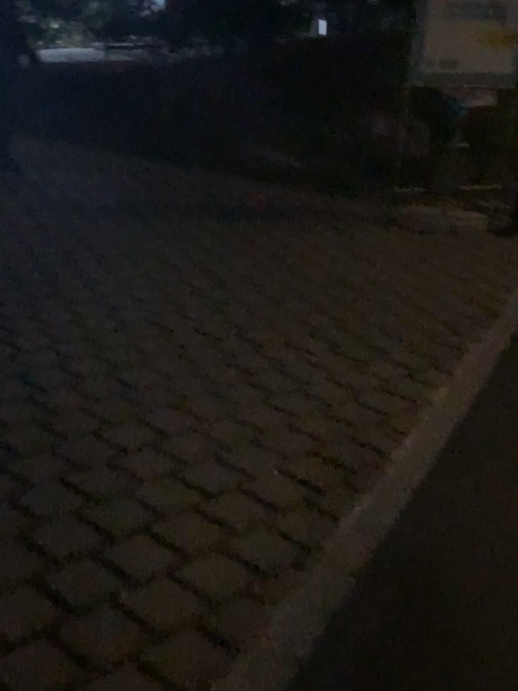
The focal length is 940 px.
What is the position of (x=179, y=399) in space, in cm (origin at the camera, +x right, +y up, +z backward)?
(-30, -21, -360)

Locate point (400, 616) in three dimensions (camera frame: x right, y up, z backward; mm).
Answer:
(358, -687, -2402)

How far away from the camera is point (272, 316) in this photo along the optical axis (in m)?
4.62

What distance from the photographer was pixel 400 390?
152 inches

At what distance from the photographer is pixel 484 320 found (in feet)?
15.9

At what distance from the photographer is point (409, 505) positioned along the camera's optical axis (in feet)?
9.78

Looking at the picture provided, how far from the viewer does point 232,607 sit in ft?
7.86

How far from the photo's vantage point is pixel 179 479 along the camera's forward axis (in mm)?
3013

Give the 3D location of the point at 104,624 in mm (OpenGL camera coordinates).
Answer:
(-378, -686, -2277)

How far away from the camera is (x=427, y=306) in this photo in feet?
16.4

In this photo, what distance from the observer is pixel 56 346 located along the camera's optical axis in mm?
4037

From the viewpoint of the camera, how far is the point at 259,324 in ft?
14.7
